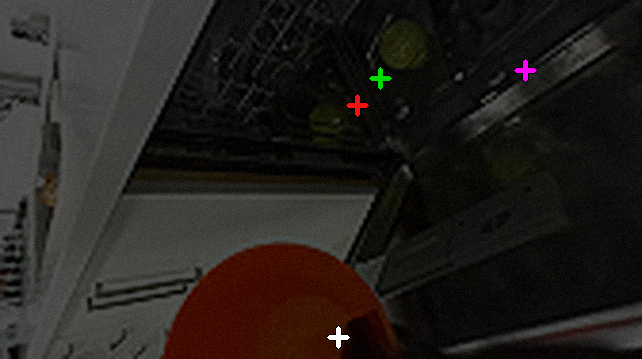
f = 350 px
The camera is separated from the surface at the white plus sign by 18.0 centimeters.
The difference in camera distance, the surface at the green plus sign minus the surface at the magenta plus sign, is 18.1 centimeters.
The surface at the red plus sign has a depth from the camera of 84.8 centimeters.
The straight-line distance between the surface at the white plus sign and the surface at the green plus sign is 80.0 centimeters.
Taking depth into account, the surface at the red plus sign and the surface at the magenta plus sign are 36.1 centimeters apart.
